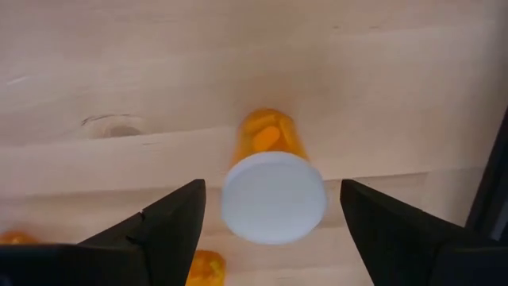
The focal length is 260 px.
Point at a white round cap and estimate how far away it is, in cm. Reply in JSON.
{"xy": [274, 195], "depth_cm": 10.6}
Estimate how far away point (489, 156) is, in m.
0.17
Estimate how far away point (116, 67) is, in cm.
14.8
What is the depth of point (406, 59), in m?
0.14
